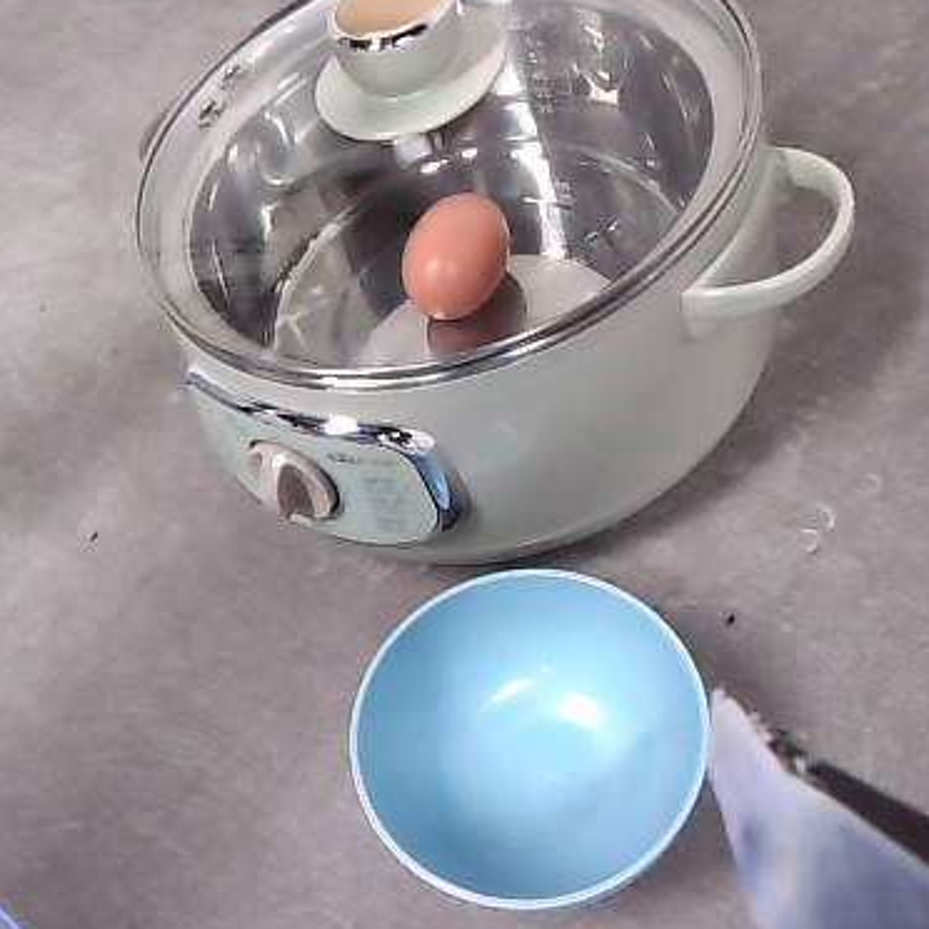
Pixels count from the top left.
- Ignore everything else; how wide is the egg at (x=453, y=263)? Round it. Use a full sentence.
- The span of the egg at (x=453, y=263) from edge to edge is 4cm.
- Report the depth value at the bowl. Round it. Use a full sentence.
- The bowl is at a depth of 43cm.
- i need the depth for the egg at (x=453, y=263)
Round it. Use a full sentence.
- The egg at (x=453, y=263) appears at a camera distance of 46cm.
